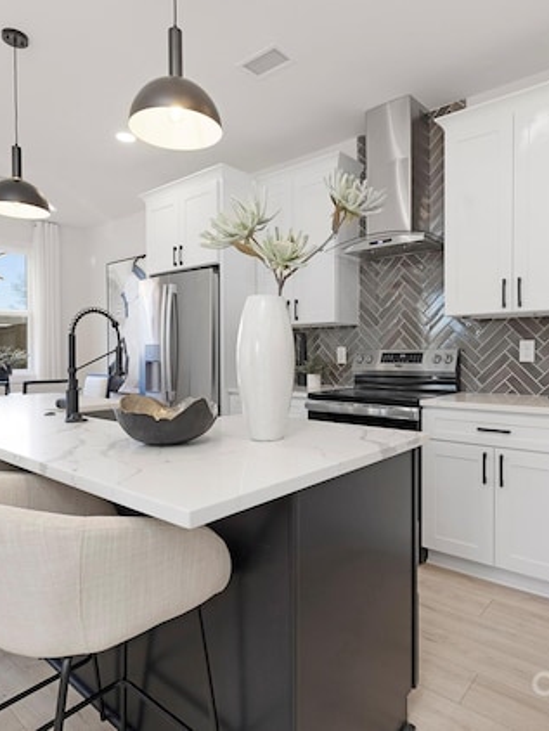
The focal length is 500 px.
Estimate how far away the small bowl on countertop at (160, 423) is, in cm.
139.1
